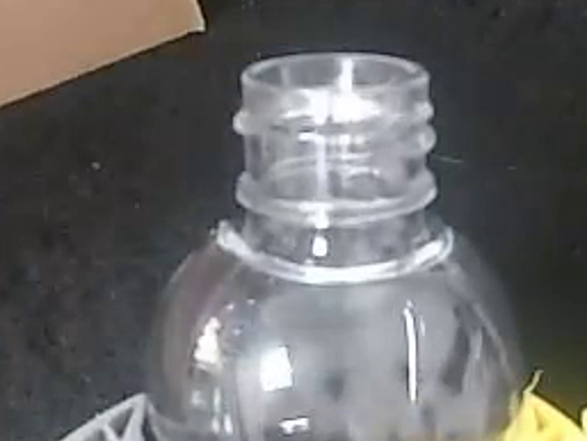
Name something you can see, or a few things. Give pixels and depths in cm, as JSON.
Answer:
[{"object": "open-necked bottle", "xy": [334, 209], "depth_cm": 10.8}]

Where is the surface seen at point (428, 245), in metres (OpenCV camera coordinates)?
(0.014, 0.003, 0.110)

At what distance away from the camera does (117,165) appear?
0.160m

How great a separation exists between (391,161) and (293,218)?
12 millimetres

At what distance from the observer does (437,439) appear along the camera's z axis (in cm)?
10.5

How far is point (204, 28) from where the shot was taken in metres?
0.161

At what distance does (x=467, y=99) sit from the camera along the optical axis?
15.9 centimetres

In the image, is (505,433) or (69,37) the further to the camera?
(69,37)

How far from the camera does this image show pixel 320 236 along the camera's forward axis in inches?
4.25

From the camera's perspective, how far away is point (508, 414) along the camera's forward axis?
0.367 feet

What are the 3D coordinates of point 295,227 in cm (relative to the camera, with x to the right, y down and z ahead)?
(0.0, 0.1, 10.9)

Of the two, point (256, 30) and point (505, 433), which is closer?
point (505, 433)

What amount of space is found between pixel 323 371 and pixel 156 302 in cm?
5.9

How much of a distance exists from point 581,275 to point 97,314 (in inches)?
2.90

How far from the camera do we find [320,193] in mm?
108

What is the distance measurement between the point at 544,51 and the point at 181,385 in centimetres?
8.1

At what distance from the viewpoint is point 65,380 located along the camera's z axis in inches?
6.23
